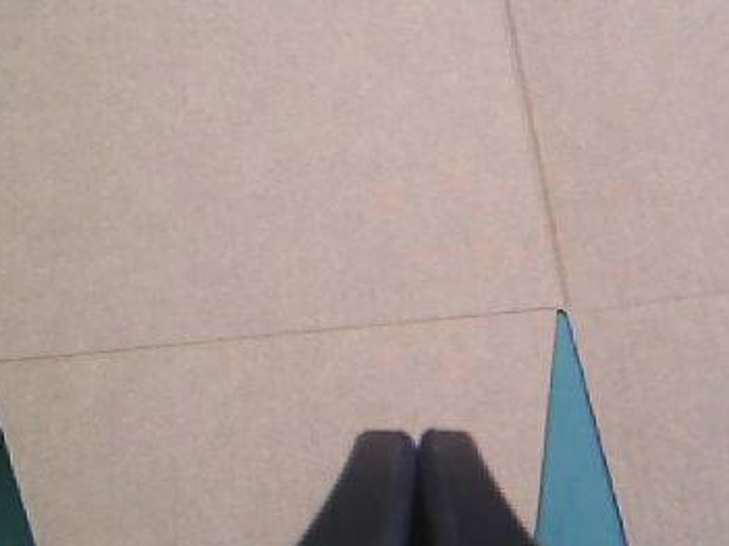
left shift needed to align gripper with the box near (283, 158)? yes
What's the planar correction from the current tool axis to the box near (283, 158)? left: 4.3 centimeters and down: 2.6 centimeters
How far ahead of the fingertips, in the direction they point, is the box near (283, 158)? 23.3 centimeters
